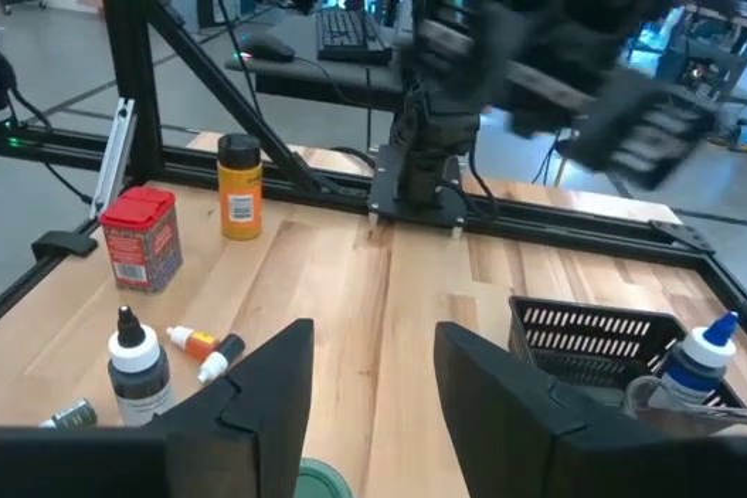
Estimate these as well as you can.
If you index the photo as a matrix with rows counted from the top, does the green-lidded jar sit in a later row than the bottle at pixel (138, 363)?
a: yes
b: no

a

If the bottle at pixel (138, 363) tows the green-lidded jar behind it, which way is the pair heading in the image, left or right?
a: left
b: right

a

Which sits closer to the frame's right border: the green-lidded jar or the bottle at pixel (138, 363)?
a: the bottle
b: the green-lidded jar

b

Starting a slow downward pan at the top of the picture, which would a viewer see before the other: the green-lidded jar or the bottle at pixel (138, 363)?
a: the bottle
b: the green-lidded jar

a

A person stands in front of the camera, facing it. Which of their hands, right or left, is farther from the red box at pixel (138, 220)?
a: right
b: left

b

